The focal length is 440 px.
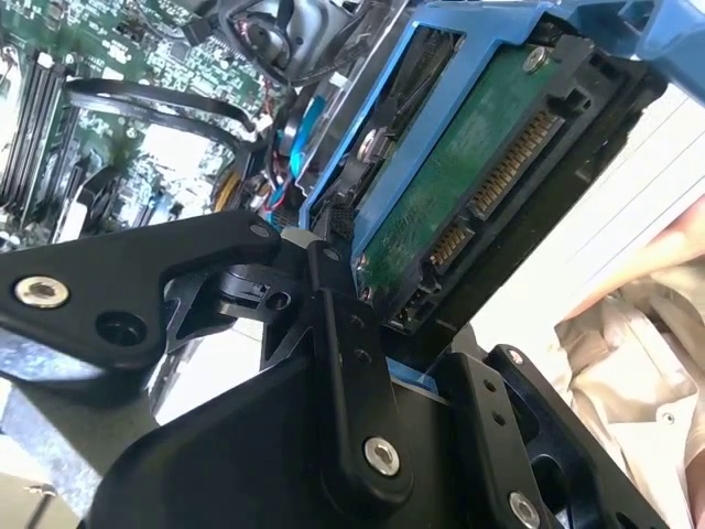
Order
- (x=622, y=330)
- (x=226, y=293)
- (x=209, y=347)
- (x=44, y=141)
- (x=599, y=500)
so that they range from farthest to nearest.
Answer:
(x=622, y=330), (x=44, y=141), (x=209, y=347), (x=226, y=293), (x=599, y=500)

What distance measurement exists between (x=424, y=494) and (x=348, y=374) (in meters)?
0.023

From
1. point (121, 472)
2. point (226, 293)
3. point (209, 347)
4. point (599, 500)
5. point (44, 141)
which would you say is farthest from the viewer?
point (44, 141)

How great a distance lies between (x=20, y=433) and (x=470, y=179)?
93 millimetres

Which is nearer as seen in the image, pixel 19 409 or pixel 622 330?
pixel 19 409

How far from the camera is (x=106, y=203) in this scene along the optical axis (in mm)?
370

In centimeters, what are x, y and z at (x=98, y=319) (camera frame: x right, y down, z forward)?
(-3.8, 0.8, 6.5)

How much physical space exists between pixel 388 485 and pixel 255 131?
253 millimetres

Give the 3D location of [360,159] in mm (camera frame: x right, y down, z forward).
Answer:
(4, -38, 158)

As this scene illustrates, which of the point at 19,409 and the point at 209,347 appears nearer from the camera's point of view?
the point at 19,409

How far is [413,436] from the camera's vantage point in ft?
0.268

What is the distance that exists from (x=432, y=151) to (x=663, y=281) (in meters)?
0.794

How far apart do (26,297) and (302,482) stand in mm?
47

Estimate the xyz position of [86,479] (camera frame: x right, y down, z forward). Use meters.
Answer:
(-0.035, 0.029, 0.057)

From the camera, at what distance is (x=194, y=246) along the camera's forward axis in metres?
0.090

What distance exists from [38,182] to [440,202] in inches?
14.77

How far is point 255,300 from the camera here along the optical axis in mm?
107

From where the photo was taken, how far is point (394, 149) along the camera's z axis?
0.455ft

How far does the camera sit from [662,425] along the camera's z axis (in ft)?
1.745

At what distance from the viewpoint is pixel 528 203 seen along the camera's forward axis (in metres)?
0.091

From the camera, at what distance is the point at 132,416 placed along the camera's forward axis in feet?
0.213

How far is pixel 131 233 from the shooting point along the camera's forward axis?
8.4cm

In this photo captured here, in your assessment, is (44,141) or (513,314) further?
(513,314)
